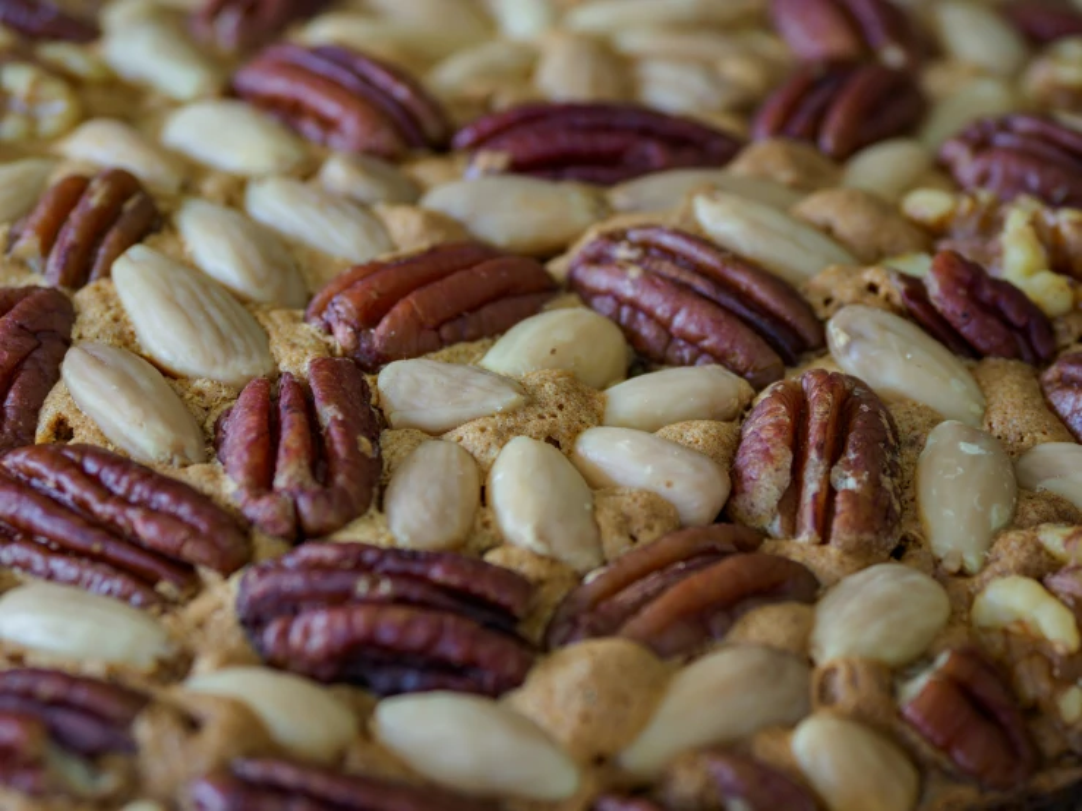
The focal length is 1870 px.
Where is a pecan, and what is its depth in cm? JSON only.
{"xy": [387, 617], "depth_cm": 19.0}
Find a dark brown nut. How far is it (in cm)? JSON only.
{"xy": [315, 791], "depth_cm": 17.8}
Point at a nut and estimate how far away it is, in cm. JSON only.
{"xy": [475, 747], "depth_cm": 18.4}
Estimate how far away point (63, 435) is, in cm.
21.8
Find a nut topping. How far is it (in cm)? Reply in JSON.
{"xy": [694, 302], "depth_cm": 23.5}
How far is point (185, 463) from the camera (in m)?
0.212
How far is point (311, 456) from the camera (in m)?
0.206
